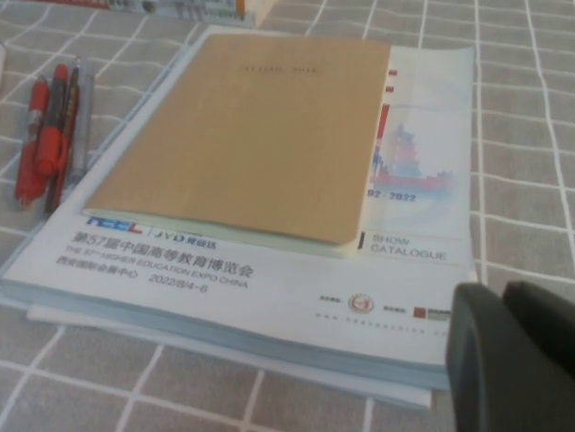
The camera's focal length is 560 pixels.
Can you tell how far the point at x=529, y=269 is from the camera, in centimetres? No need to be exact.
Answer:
About 30 centimetres.
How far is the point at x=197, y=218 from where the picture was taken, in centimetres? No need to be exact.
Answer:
About 28 centimetres.
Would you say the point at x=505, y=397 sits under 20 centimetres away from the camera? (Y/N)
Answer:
Y.
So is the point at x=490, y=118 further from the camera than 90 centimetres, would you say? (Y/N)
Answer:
N.
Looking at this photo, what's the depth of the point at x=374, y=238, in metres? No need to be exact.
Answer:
About 0.28 metres.
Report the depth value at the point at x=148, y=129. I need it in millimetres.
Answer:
About 343 millimetres.
